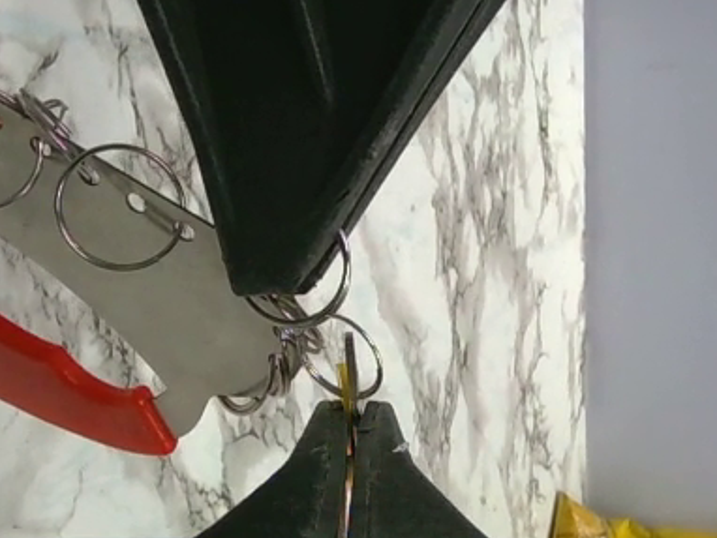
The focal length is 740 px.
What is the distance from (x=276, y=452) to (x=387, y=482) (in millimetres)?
251

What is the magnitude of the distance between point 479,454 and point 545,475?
111 millimetres

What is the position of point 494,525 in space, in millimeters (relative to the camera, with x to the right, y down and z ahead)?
(96, 181, 504)

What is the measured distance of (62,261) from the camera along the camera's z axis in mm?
152

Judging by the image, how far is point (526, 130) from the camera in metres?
0.529

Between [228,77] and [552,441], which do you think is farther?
[552,441]

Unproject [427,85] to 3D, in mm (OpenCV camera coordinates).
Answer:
(11, -29, 120)

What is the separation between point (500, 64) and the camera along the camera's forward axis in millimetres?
497

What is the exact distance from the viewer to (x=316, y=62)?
0.113 m

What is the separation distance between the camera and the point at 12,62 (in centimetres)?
24.6

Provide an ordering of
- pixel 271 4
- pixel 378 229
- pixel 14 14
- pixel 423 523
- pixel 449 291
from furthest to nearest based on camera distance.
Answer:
pixel 449 291
pixel 378 229
pixel 14 14
pixel 271 4
pixel 423 523

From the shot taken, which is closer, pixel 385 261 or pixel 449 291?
pixel 385 261

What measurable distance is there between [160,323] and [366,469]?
71 millimetres

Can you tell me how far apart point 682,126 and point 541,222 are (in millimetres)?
139

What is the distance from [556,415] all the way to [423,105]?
0.498m

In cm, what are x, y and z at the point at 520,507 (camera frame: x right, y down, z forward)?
(12.1, 17.8, 53.5)

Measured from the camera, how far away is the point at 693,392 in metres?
0.580

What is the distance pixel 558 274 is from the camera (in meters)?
0.576

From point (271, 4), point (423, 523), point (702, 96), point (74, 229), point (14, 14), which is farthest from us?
point (702, 96)

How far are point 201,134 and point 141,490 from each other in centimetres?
20.2

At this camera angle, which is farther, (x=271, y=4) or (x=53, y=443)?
(x=53, y=443)

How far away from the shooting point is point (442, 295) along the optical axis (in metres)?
0.446

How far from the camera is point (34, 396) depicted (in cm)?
17.3
